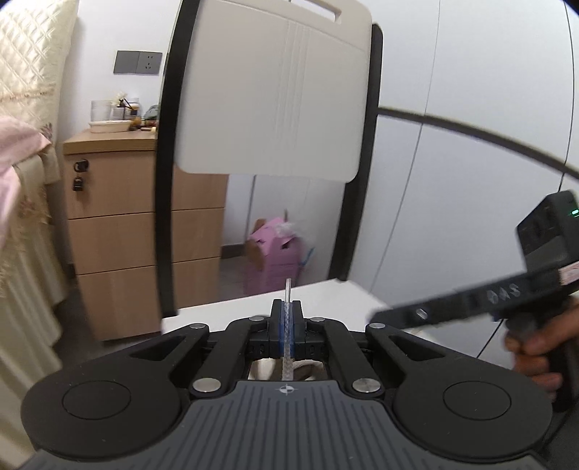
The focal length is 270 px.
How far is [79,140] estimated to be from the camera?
1.315ft

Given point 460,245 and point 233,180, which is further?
point 233,180

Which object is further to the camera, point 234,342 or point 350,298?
point 350,298

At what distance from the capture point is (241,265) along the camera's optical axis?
1.27 metres

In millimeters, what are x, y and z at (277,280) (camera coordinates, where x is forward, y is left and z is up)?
(943, 30, -134)

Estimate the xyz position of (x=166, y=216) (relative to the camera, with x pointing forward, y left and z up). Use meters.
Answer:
(0.294, 0.139, 0.030)

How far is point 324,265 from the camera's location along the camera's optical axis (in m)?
0.89

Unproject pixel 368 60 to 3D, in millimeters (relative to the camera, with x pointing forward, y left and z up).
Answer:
(376, -142, 314)

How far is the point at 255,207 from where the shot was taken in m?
1.22

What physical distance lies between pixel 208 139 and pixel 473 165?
0.52 metres

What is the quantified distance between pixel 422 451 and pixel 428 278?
25.00 inches

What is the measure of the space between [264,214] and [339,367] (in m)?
1.11

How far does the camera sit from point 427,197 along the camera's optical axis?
569mm

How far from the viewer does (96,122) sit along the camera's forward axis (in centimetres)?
56.6

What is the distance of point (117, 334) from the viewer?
647 millimetres

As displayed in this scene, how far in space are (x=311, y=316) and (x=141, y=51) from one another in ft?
3.30

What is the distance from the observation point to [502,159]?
1.317 ft

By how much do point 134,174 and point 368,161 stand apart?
480mm

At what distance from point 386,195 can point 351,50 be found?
1.309 ft

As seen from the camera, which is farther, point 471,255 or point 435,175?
point 435,175

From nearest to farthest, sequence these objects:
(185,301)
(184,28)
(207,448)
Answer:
(207,448)
(184,28)
(185,301)

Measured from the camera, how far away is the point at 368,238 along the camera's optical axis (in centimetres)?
73.0

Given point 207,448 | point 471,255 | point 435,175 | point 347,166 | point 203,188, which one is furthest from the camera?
point 203,188
